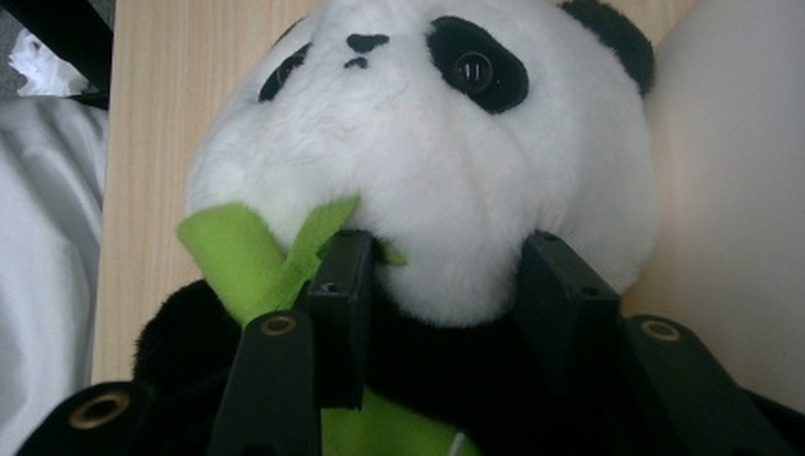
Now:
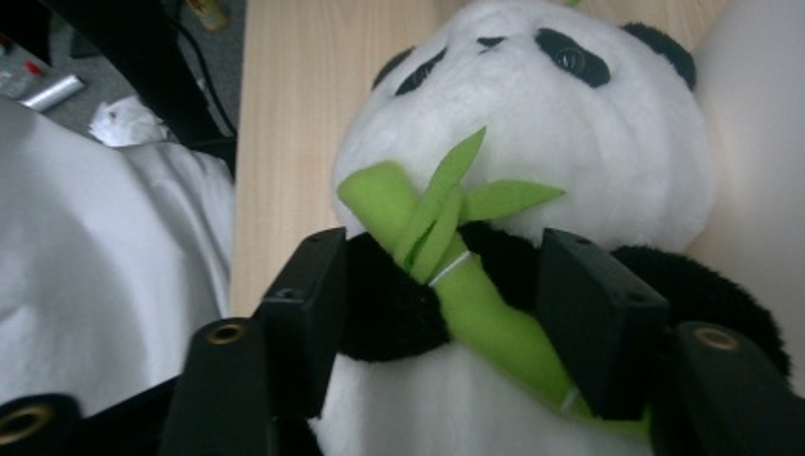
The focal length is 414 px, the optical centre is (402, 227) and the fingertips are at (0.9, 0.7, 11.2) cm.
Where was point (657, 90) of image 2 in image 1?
[586, 114]
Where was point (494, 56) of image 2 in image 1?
[359, 78]
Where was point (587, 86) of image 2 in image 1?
[485, 116]
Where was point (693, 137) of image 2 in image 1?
[627, 176]
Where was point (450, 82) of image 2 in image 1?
[300, 121]
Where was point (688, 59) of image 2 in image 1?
[646, 53]
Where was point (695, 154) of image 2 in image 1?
[625, 200]
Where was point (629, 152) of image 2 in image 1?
[526, 210]
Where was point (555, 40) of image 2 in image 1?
[457, 38]
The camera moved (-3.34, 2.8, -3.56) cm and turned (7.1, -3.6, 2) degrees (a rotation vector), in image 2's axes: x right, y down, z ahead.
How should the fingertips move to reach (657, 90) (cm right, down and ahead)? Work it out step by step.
Match in image 1: (586, 114)
Lens distortion: small
Without the rotation = (586, 114) rotated by (-7.1, 3.6, -2) degrees = (609, 158)
Shift in y = 158 - 90 = 68 px
Pixels from centre = 158 - 227 = -69 px
Depth = (focal length · move down - pixels from centre · move ahead) / shift = (414 · 2.8 - (-69) · (-3.56)) / 68 = (1159.2 - 245.64) / 68 = 913.56 / 68 = 13.4 cm
Right of the camera ≈ 8.4 cm
Down from the camera ≈ -4.5 cm
Offset = (right, down, depth) - fingertips = (8.4, -4.5, 13.4) - (0.9, 0.7, 11.2) = (7.5, -5.2, 2.2) cm
Between the fingers? no
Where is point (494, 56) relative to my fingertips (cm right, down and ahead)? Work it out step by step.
Match in image 1: (359, 78)
Lens distortion: small
Without the rotation = (359, 78) rotated by (-7.1, 3.6, -2) degrees = (382, 135)
Shift in x = 382 - 494 = -112 px
Pixels from centre = 382 - 402 = -20 px
Depth = (focal length · move right - pixels from centre · move ahead) / shift = (414 · (-3.34) - (-20) · (-3.56)) / (-112) = (-1382.76 - 71.2) / (-112) = -1453.96 / (-112) = 13.0 cm
Right of the camera = (x - centre x) · depth / focal length = (494 - 402) · 13.0 / 414 = 2.9 cm
Down from the camera = (y - centre y) · depth / focal length = (56 - 227) · 13.0 / 414 = -5.4 cm
Offset = (right, down, depth) - fingertips = (2.9, -5.4, 13.0) - (0.9, 0.7, 11.2) = (2.0, -6.1, 1.8) cm
Between the fingers? no
